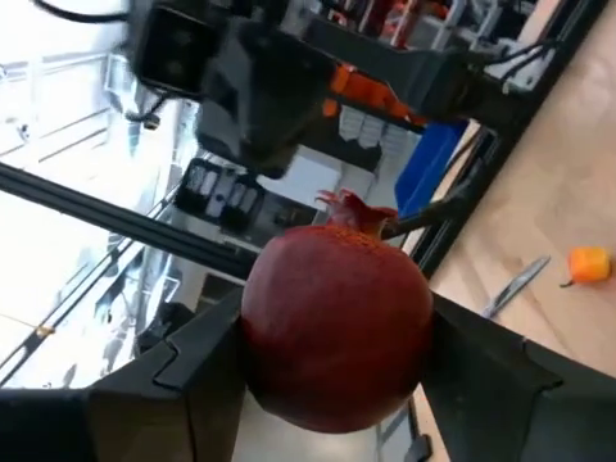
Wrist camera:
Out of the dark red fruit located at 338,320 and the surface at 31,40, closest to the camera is the dark red fruit located at 338,320.
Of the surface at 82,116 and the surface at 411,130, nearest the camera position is the surface at 411,130.
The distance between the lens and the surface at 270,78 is 0.20 metres.
